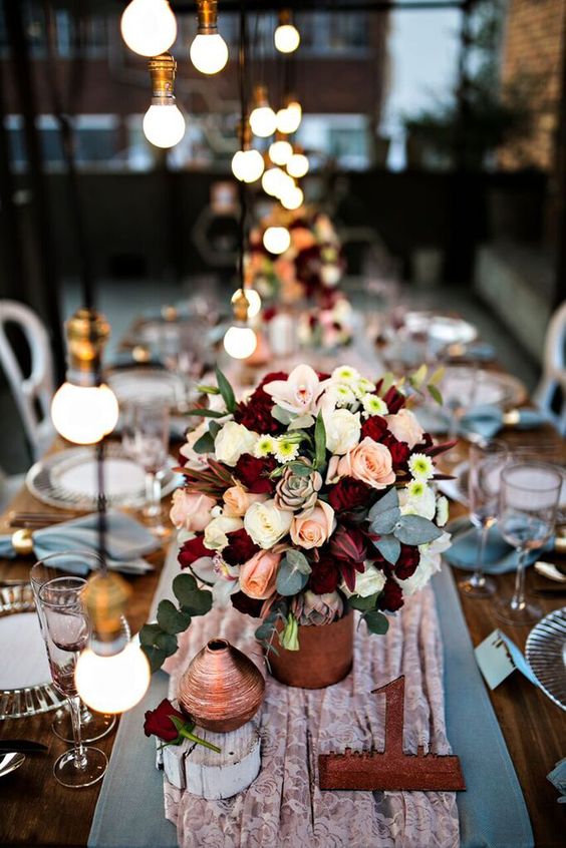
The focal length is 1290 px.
I'd like to know the width of the copper vessel at pixel (221, 688).
About 0.09 m
I'd like to know the width of the floral centerpiece at pixel (304, 506).
About 0.32 m
I'd like to know the width of the birch log slice.
About 0.10 m
